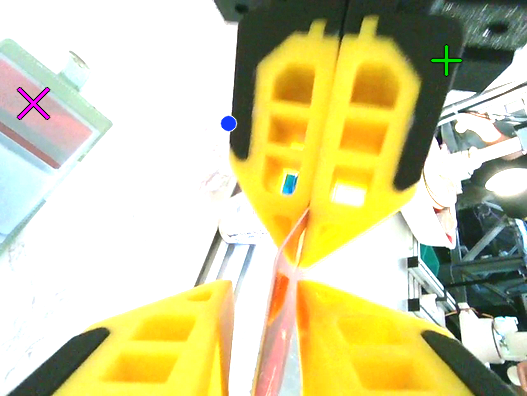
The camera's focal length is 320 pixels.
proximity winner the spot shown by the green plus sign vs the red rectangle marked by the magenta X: the spot shown by the green plus sign
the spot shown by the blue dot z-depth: 17.7 in
